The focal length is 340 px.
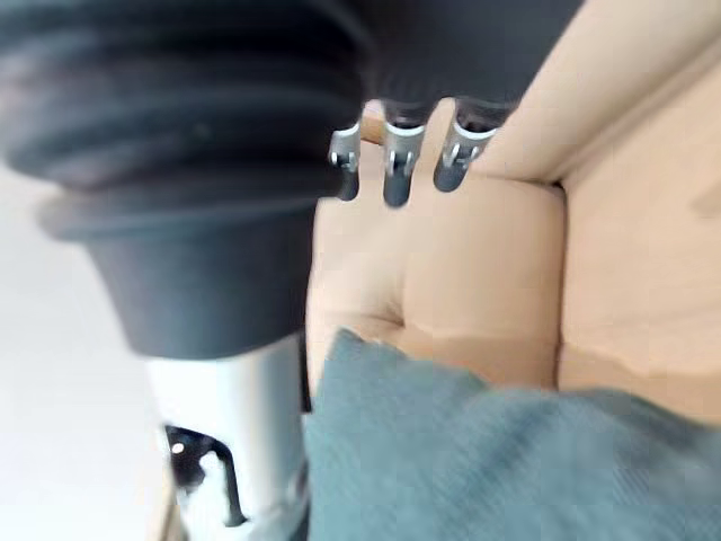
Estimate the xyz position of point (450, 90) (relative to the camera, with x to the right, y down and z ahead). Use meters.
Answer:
(0.023, -0.045, 0.079)

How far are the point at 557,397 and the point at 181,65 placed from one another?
145 mm

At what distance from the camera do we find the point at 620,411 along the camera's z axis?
109mm

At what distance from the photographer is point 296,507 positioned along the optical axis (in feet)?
0.23

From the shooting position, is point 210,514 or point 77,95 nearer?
point 77,95

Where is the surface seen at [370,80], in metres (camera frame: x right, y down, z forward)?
(0.004, -0.038, 0.064)

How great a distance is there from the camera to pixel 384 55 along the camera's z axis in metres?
0.06

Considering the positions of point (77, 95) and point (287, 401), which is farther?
point (287, 401)

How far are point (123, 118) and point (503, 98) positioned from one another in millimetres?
79

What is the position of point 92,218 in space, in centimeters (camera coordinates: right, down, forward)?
(-3.5, -0.9, 4.6)

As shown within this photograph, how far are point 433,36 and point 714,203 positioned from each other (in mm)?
250

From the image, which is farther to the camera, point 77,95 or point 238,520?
point 238,520

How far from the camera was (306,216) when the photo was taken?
58 millimetres

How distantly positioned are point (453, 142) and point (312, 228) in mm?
110

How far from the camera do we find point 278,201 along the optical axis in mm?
50

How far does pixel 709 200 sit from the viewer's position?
206 mm

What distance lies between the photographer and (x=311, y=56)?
48 millimetres

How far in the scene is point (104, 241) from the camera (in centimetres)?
4.9

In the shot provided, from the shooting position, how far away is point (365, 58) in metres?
0.06

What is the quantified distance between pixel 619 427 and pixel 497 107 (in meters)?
0.10
